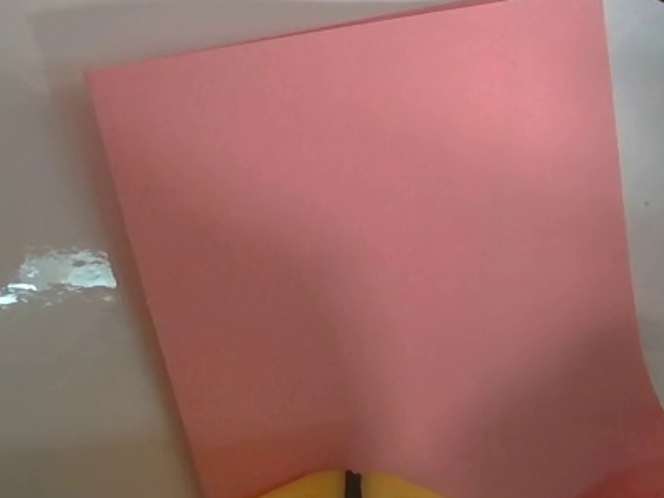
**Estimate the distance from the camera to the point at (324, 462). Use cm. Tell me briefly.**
About 9 cm.

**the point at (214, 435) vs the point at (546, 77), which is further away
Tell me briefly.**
the point at (546, 77)

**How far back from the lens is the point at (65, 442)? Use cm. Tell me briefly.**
Maybe 7 cm.

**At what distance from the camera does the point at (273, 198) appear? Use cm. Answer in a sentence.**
It's 8 cm away.

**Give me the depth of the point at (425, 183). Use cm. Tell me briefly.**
About 10 cm from the camera.

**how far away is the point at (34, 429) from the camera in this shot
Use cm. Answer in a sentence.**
It's about 7 cm away.

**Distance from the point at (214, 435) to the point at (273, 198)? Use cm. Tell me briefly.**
Best guess: 3 cm.

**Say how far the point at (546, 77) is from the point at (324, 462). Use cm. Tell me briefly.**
7 cm

